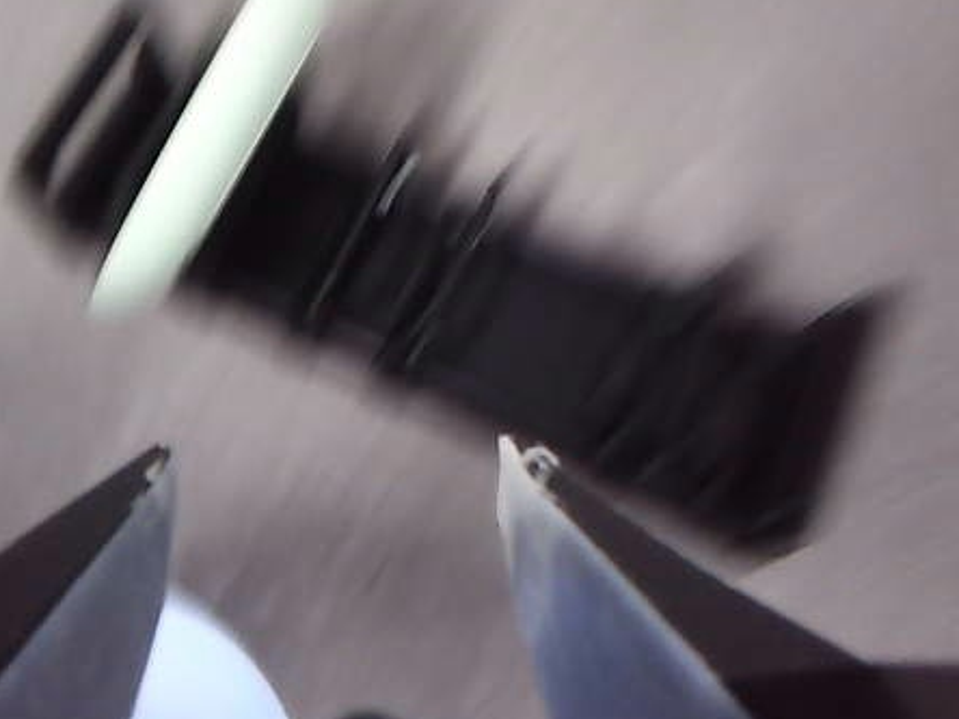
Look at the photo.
What's the image-vertical offset of the green plate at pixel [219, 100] from the gripper's line in the wrist camera in inches?
-> Up: 0.2 in.
Depth estimate for the rack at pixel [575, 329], please.
Options: 19.9 in | 142.9 in | 74.0 in | 38.3 in
-> 19.9 in
which way to nudge the arm for the rack, left or right
Options: left | right
-> right
Checking: how far is the green plate from my camera right now?
Options: 25.7 in | 7.8 in | 14.2 in
-> 14.2 in
Operator check: the green plate left or right of TCP?
Options: left | right
-> left
